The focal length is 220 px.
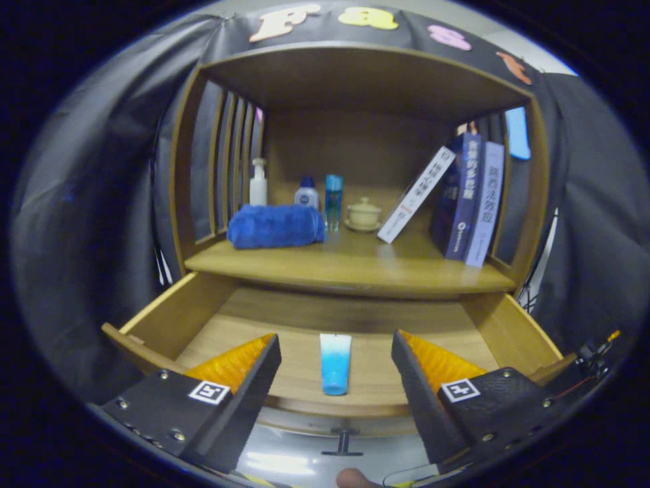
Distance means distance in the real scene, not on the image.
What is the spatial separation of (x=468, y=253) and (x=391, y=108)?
0.446 m

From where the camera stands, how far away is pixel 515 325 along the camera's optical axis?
21.8 cm

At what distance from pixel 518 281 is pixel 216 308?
1.748 ft

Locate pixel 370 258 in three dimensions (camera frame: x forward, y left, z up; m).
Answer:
(0.371, -0.078, -0.028)

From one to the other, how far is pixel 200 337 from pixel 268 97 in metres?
0.583

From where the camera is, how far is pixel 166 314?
23.4 centimetres

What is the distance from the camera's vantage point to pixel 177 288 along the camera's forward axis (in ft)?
0.871

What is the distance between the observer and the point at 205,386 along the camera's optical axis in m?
0.065

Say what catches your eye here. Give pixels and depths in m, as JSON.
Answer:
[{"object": "blue cap", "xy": [307, 181], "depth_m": 0.548}, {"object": "tall blue bottle", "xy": [334, 200], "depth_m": 0.530}, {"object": "white pump bottle", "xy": [258, 183], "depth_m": 0.512}, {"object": "wooden drawer", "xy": [172, 318], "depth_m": 0.244}, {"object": "lidded cream cup", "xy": [364, 213], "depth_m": 0.512}, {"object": "rolled blue towel", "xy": [275, 226], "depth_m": 0.380}]

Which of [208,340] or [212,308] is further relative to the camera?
[212,308]

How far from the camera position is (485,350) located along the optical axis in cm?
26.0

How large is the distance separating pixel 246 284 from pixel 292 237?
6.92 inches

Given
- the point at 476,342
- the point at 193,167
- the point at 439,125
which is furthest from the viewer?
the point at 193,167

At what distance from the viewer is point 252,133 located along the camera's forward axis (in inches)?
17.98

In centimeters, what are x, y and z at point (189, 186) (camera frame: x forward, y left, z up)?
(28.5, 20.8, 10.2)

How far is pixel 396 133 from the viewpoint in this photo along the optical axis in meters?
0.519

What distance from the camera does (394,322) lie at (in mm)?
361

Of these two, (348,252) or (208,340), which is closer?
(208,340)
